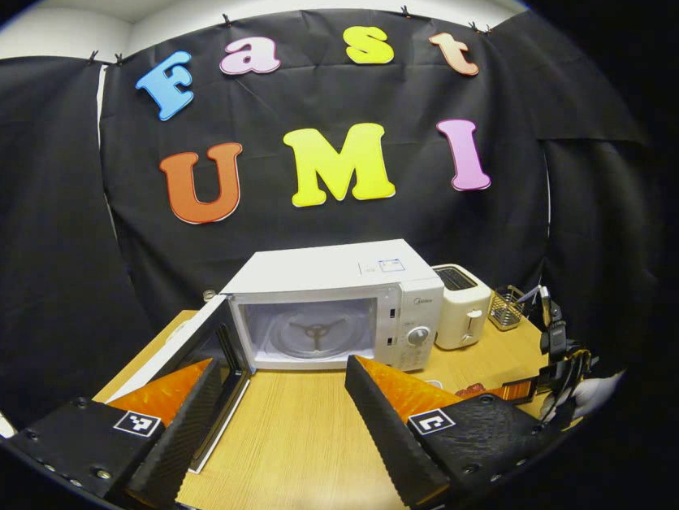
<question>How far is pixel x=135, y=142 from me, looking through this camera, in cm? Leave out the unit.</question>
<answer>63.9</answer>
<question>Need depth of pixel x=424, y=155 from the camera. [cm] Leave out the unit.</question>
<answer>80.0</answer>
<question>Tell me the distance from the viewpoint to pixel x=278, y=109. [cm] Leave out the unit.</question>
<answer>72.4</answer>
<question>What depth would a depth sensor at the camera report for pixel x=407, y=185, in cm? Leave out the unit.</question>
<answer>82.6</answer>
